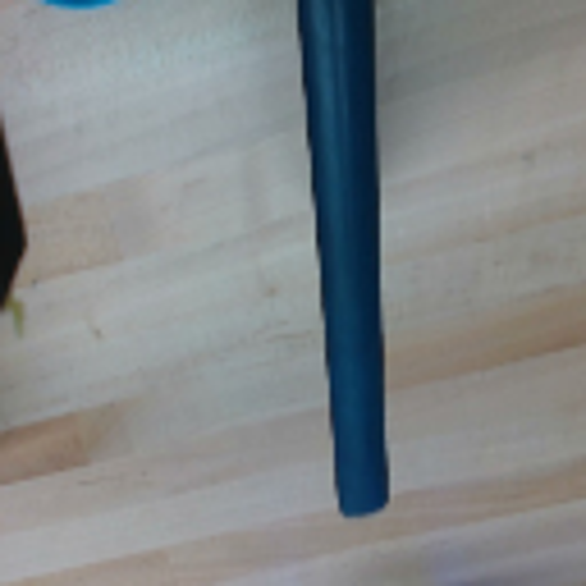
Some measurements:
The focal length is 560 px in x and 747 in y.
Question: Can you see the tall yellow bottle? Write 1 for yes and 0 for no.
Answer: 0

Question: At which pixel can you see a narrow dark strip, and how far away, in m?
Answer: x=341, y=254, 0.163 metres

